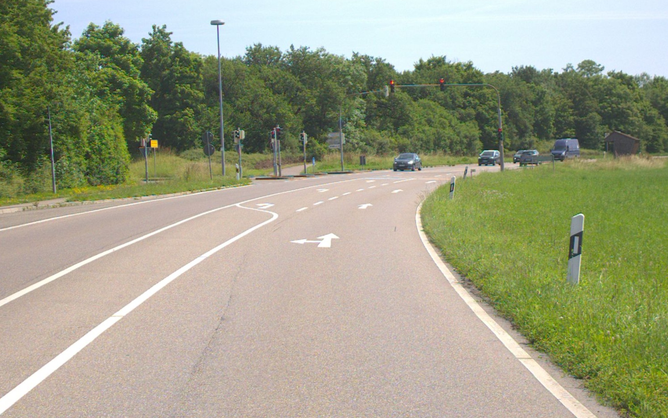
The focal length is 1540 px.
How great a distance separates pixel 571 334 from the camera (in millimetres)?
12469

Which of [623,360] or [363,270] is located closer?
[623,360]

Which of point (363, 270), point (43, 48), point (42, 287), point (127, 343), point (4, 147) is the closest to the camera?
point (127, 343)

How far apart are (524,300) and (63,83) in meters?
53.4

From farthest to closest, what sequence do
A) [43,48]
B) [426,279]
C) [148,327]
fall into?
[43,48] > [426,279] > [148,327]

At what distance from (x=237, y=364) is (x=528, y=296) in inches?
188

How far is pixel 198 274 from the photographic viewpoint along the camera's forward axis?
2016 centimetres

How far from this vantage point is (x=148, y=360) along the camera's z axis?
38.5 feet

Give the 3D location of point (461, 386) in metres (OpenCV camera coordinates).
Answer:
(0.85, 1.18, 10.38)

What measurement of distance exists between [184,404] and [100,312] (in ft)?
19.4

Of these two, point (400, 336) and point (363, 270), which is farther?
point (363, 270)

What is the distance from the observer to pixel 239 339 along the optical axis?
1315 centimetres

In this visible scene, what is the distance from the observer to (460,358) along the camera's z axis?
39.1 feet

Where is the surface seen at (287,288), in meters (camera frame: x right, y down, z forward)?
(-0.55, 0.94, 18.41)

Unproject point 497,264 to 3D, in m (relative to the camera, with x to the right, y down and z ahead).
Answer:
(2.04, 0.69, 19.26)

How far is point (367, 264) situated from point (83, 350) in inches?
412

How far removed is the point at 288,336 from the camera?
1327 centimetres

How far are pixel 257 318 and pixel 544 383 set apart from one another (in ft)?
15.6

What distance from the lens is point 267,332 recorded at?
1361 centimetres

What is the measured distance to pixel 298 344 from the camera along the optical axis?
12585mm

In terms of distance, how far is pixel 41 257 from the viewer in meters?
23.3

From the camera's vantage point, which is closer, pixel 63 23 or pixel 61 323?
pixel 61 323

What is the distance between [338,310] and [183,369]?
459 centimetres
